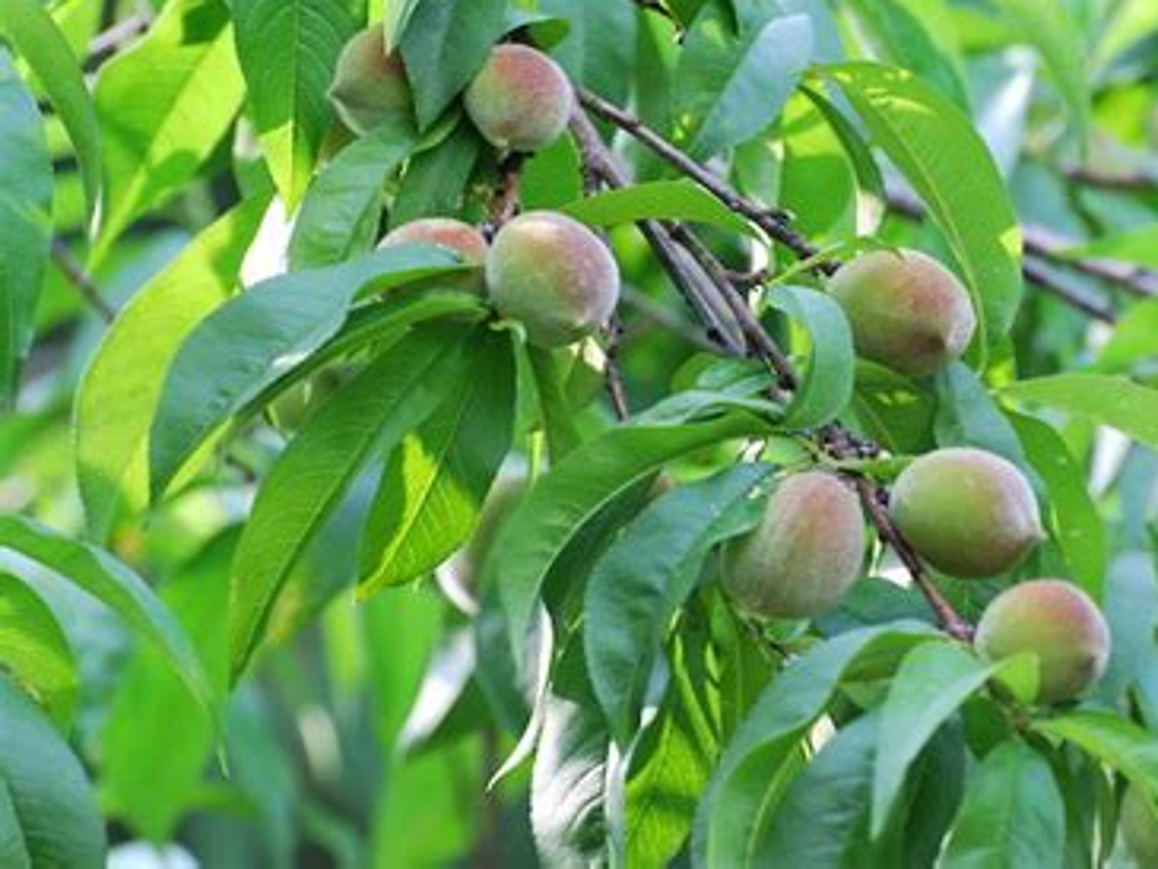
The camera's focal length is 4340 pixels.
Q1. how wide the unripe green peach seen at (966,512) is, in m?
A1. Just about 0.032 meters.

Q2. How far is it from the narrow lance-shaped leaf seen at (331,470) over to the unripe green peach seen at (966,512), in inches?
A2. Roughly 6.8 inches in a straight line.

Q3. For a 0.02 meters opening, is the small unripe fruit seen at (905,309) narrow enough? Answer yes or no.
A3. no

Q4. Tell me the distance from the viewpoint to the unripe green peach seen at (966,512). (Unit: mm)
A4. Looks like 1088 millimeters.

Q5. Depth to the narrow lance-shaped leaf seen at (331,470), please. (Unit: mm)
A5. 1143 millimeters.

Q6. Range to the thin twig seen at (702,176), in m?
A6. About 1.211 meters from the camera.

